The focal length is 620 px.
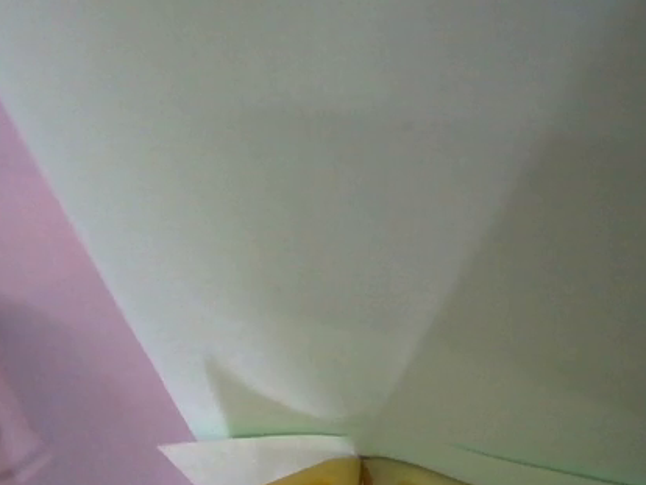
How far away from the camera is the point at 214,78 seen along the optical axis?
74 millimetres

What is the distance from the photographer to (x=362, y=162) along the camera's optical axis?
65 millimetres

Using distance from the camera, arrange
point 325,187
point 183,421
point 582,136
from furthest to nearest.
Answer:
1. point 183,421
2. point 325,187
3. point 582,136

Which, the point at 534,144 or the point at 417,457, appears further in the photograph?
the point at 417,457

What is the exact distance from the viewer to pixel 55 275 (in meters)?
0.132

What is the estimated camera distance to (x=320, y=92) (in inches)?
2.55

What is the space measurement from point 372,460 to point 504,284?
0.132ft

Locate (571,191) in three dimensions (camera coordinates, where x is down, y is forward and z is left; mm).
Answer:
(-4, 52, -22)

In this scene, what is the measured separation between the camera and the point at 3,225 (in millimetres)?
137

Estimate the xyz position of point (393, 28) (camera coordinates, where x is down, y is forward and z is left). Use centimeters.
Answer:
(-1.9, 5.6, -0.7)

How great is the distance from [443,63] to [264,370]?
5.9 cm

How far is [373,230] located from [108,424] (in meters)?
0.116

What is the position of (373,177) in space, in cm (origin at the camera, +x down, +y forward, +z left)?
(-0.7, 6.5, -0.5)

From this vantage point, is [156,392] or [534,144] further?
[156,392]

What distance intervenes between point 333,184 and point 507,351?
0.087 ft

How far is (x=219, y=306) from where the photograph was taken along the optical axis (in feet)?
0.317

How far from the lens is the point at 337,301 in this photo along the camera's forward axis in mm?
78

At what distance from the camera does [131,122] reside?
0.088 meters

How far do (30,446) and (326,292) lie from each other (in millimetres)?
187

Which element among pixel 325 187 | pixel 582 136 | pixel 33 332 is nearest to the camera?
pixel 582 136

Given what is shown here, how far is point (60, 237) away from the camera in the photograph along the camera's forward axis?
122 millimetres

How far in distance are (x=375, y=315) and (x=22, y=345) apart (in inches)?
5.12
